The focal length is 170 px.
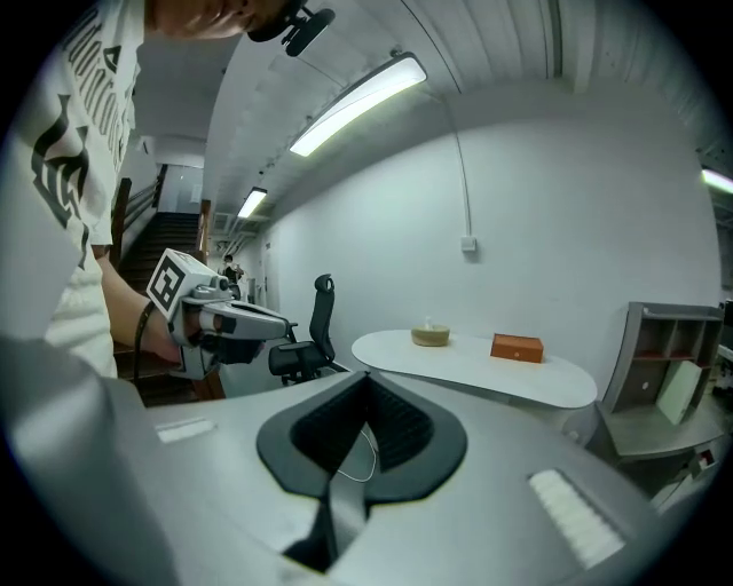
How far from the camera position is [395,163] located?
1254 mm

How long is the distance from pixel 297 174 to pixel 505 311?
282.8cm

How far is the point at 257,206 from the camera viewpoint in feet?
9.637

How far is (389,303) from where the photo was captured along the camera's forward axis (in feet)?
4.597

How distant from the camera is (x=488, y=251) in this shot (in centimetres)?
90.0

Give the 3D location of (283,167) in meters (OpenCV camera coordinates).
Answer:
(-1.131, -1.611, 1.885)

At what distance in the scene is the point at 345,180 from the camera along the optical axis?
5.444 ft

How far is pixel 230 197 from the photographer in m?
2.396

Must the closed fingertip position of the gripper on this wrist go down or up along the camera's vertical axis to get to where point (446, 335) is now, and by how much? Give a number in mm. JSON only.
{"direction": "down", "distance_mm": 209}

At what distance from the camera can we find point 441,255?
3.602 ft

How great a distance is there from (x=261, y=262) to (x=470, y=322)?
4275mm

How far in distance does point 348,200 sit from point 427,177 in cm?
83.8

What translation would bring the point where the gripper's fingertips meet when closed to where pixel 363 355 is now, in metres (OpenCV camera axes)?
(-0.018, 0.280, 0.725)

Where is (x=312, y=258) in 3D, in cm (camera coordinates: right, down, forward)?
(-72.7, -39.5, 214.3)

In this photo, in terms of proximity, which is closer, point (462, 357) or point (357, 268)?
point (462, 357)

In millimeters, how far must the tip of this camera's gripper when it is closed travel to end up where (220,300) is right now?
229

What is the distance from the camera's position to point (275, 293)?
3.163m

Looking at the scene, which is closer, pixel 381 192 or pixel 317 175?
pixel 381 192

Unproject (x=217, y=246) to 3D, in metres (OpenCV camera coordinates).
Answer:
(-4.547, -1.266, 4.134)

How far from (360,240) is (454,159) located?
1.010 meters

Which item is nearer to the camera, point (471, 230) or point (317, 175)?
point (471, 230)

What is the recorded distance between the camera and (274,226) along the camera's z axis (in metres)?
3.038

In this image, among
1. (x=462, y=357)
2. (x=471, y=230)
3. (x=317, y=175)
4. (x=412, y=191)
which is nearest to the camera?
(x=462, y=357)

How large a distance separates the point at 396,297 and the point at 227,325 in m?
1.252

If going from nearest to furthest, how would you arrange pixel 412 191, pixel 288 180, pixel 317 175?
pixel 412 191, pixel 317 175, pixel 288 180

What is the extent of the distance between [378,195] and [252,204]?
2041 millimetres

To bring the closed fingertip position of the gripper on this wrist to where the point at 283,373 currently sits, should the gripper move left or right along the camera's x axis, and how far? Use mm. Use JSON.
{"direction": "left", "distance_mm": 675}
